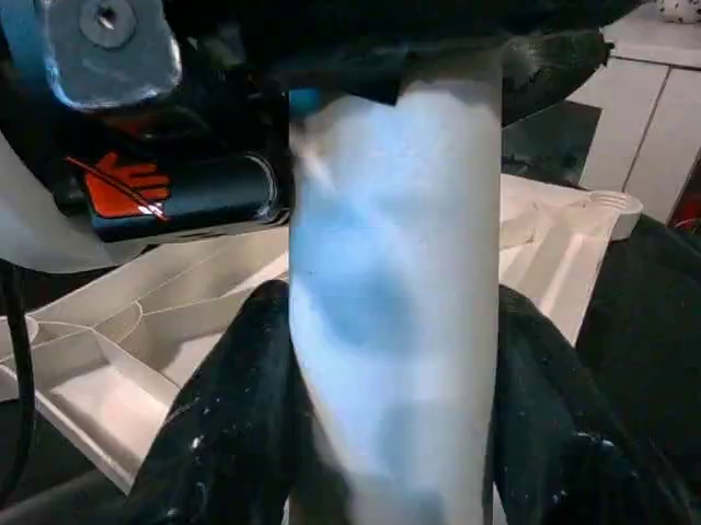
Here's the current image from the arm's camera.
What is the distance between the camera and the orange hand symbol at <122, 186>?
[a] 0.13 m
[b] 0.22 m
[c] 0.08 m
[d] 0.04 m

[c]

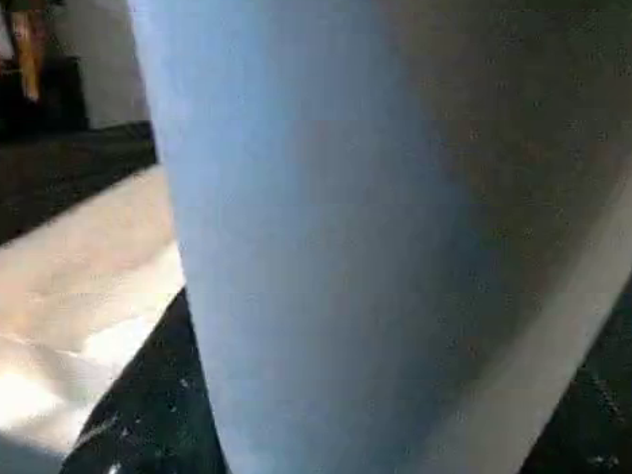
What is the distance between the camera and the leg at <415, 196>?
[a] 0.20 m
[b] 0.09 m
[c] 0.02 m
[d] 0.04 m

[d]

